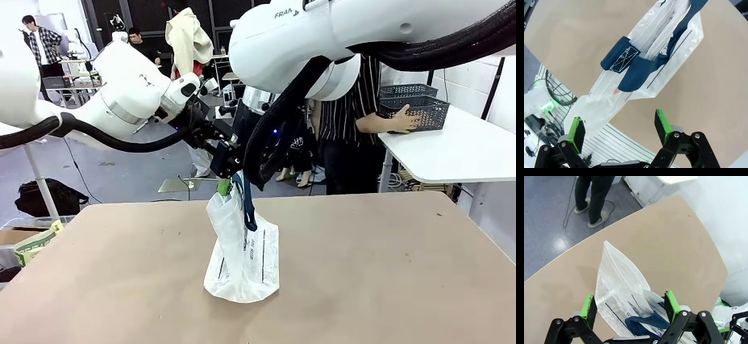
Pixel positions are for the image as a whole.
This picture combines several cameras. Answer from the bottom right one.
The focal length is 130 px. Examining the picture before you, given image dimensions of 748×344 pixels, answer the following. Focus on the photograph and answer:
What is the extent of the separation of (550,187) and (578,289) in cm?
166.6

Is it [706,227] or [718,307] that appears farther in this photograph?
[706,227]

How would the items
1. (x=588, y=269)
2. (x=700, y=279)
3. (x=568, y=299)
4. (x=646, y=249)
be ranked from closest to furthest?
(x=568, y=299), (x=588, y=269), (x=646, y=249), (x=700, y=279)

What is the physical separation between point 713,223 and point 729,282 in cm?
81.8

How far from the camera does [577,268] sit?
35.1 centimetres

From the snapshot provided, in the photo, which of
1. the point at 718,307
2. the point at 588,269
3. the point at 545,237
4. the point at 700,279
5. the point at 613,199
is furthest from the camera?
the point at 613,199

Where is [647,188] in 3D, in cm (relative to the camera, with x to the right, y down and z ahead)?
(14.9, -90.5, 140.2)

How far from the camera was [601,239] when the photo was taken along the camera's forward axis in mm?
399

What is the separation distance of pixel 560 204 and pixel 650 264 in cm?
140.4

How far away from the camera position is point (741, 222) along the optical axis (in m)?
0.84

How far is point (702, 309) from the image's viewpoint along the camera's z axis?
50.0cm

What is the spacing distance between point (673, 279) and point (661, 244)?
0.459 feet

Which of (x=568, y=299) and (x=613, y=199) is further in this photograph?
(x=613, y=199)

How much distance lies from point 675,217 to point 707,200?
773 mm

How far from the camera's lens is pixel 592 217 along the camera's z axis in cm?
115.9

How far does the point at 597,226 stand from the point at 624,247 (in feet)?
3.47

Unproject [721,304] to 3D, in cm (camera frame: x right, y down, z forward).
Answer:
(63.3, 31.7, 74.9)

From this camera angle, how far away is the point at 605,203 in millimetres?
1443

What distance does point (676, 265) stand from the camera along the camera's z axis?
48.9cm

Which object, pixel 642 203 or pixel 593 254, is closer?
pixel 593 254

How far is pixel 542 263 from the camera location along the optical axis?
1.03 metres

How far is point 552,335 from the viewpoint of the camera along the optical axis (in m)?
0.07

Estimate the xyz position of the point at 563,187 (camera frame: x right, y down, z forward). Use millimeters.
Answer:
(-944, -979, 1266)
